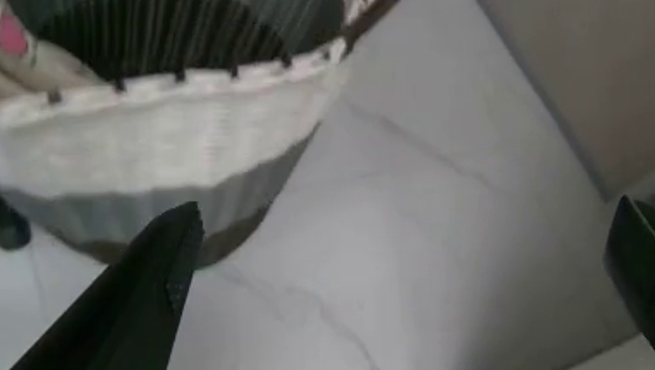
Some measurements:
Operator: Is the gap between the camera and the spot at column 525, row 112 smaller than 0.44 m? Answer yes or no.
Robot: no
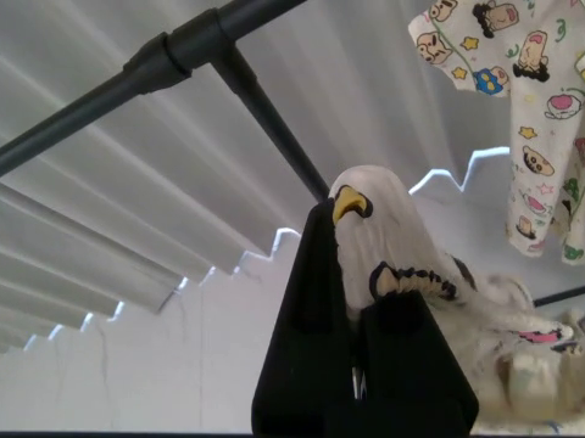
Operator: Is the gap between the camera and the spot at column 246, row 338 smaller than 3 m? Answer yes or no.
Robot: yes
